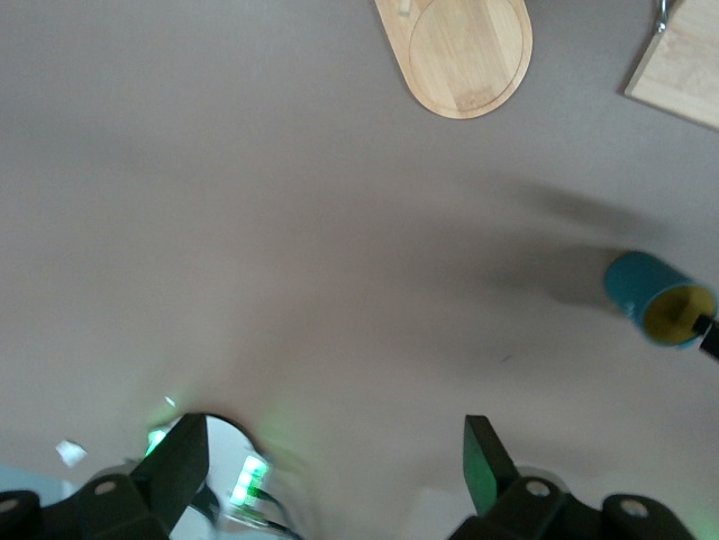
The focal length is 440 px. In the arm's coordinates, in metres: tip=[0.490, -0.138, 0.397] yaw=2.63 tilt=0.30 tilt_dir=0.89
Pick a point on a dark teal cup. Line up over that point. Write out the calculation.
Dark teal cup: at (655, 295)
Spot straight below the gripper: (371, 201)
Gap right in the picture: about 0.308 m
Gap up in the picture: about -0.081 m
Picture right, in the arm's axes = (cos(yaw), sin(yaw)) = (cos(2.63), sin(2.63)) = (-0.872, 0.490)
Picture up, in the arm's axes = (-sin(yaw), cos(yaw)) = (-0.490, -0.872)
Move = gap right * picture right + gap up * picture up = 0.308 * (-0.872, 0.490) + (-0.081) * (-0.490, -0.872) = (-0.229, 0.222) m
New position = tip + move = (0.490, -0.138) + (-0.229, 0.222) = (0.261, 0.084) m
Length of the move = sqrt((-0.229)^2 + 0.222^2) = 0.319 m
Lined up already (within 0.02 m)? 0.319 >= 0.02, so no
